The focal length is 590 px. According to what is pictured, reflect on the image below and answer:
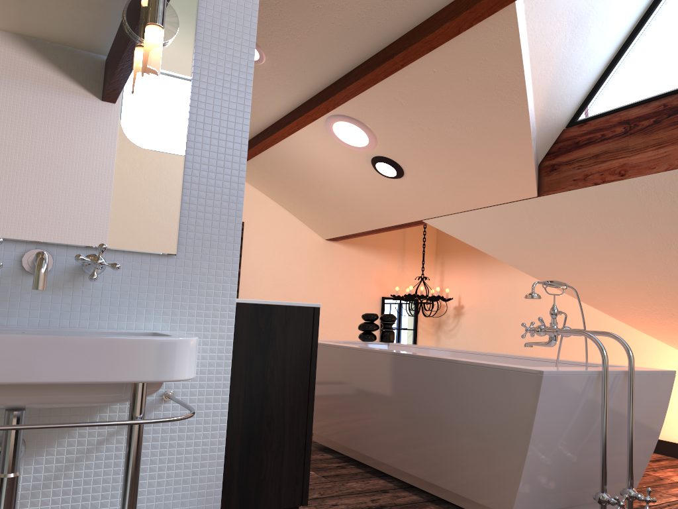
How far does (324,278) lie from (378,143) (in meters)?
2.12

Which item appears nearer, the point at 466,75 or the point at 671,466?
the point at 466,75

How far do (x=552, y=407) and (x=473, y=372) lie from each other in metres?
0.36

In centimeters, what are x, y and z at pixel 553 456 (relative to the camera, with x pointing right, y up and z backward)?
(81, -68, -222)

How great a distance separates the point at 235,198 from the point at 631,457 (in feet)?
5.97

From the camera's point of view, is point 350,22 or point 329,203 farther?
point 329,203

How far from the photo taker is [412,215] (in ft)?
14.1

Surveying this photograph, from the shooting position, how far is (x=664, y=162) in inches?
107

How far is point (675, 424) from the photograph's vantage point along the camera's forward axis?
3.91 metres

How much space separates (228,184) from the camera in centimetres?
154

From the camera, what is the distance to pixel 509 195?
3.48 meters

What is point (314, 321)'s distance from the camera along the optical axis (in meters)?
1.92

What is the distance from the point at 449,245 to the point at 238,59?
4.72m

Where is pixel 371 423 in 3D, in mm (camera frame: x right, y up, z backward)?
(171, -756, -3059)

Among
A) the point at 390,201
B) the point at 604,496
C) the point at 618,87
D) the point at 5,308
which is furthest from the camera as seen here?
the point at 390,201

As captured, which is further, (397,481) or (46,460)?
(397,481)

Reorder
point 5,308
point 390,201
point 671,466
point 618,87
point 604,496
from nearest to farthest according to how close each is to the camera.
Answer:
point 5,308 < point 604,496 < point 618,87 < point 671,466 < point 390,201

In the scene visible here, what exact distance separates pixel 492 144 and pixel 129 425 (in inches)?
103

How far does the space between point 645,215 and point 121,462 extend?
2.64m

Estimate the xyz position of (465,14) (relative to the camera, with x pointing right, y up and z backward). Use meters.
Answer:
(0.51, 1.06, -2.37)

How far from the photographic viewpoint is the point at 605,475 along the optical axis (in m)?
2.19

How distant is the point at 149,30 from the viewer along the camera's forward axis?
1380mm

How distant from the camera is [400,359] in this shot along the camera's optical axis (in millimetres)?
2855
